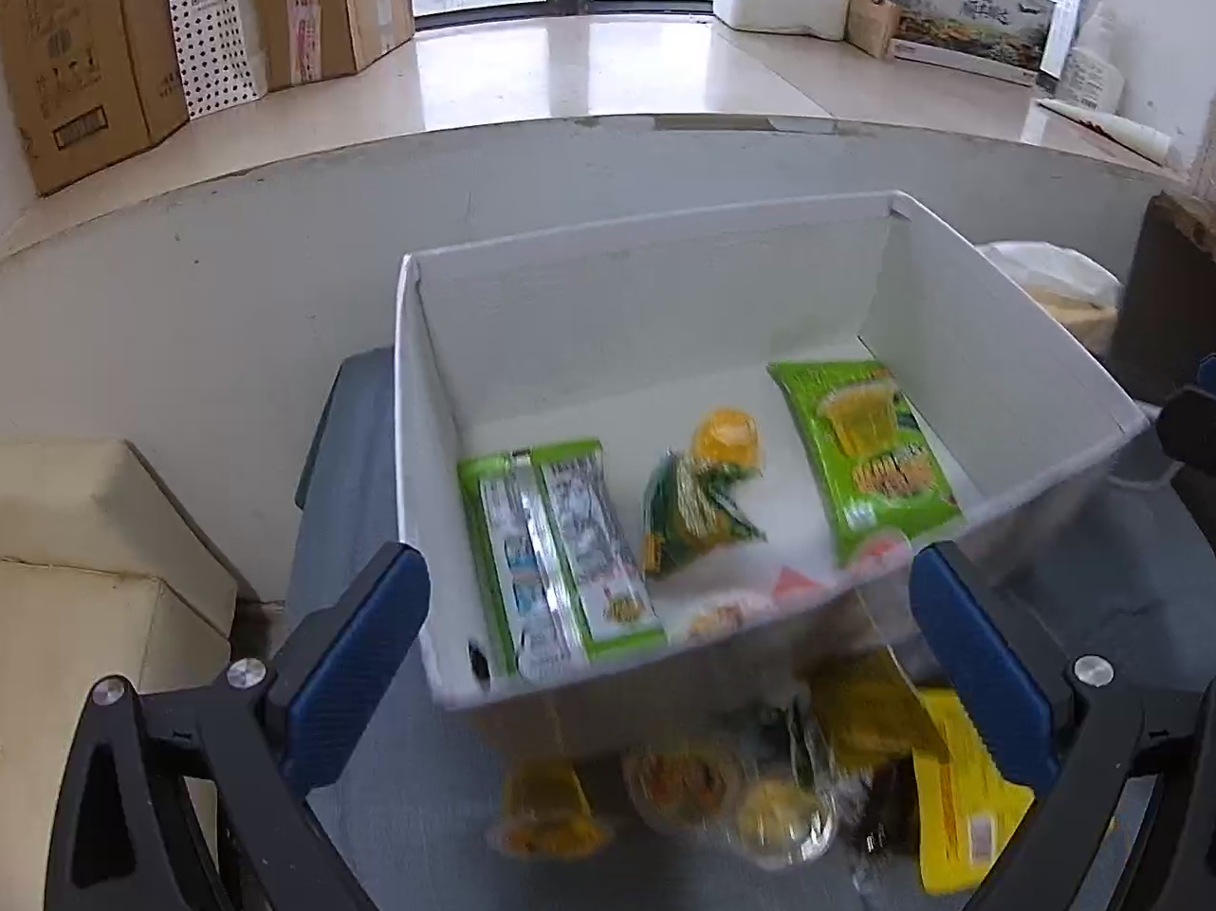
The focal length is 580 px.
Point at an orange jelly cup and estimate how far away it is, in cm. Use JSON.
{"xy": [728, 433], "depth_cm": 29.5}
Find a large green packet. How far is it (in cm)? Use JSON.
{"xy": [875, 457], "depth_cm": 30.3}
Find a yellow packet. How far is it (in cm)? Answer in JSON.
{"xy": [966, 803], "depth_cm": 16.1}
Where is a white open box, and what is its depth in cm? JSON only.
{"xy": [648, 291], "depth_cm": 30.9}
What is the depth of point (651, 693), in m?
0.147
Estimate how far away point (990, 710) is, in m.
0.070
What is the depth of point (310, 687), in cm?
6.2
